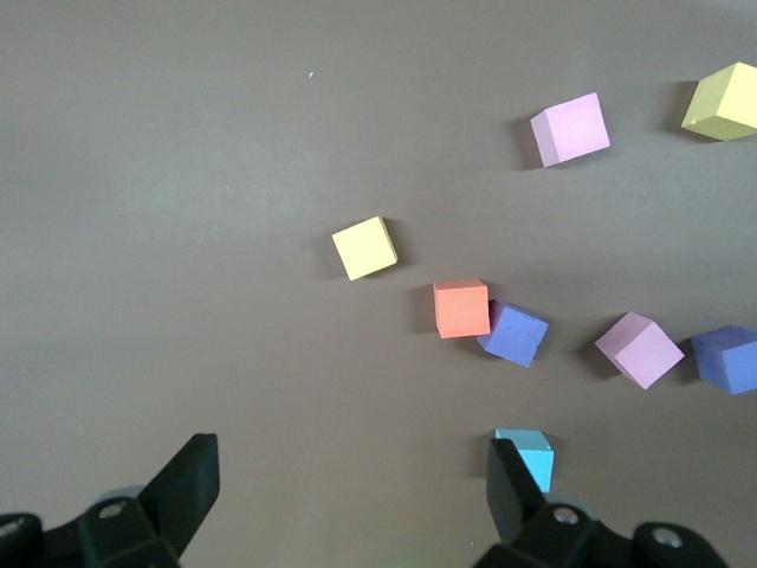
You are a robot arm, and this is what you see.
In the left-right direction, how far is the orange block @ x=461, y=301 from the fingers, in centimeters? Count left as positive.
-10.5
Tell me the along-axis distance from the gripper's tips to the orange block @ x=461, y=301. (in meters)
0.392
